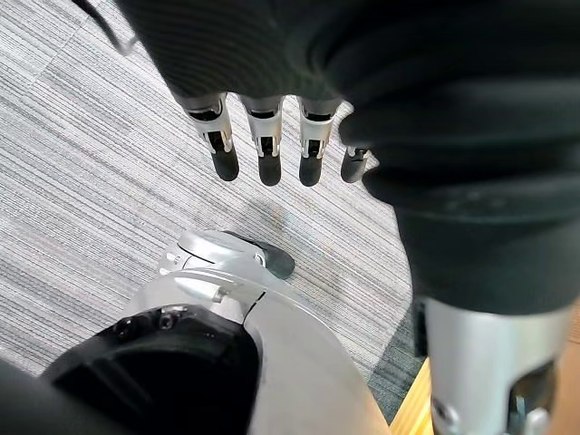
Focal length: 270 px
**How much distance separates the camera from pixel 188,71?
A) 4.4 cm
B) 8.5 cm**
B)

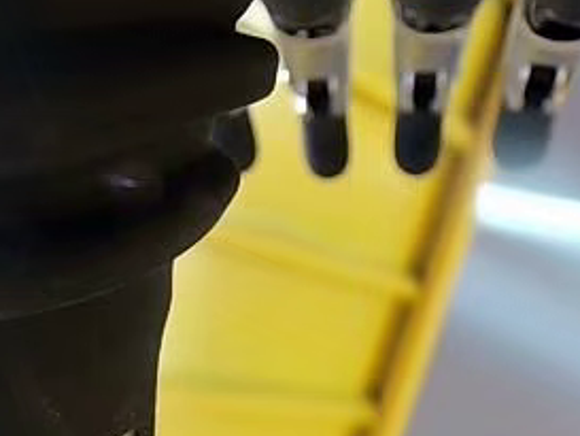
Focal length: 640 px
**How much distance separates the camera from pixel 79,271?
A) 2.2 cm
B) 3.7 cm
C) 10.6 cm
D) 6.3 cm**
D)

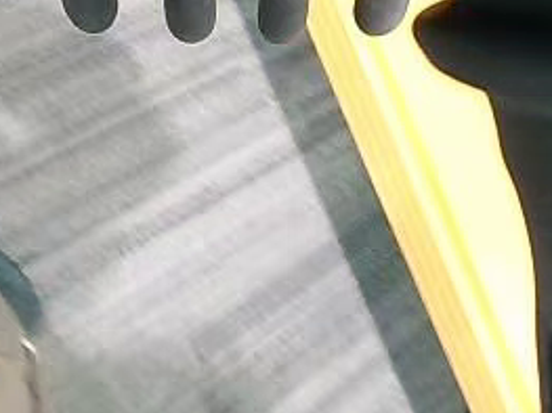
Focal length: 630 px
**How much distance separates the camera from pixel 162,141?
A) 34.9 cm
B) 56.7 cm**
B)

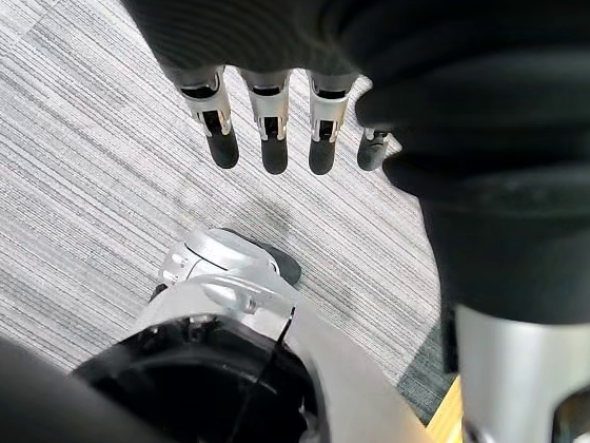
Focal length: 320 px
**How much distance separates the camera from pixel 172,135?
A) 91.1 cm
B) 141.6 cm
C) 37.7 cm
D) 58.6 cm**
D)

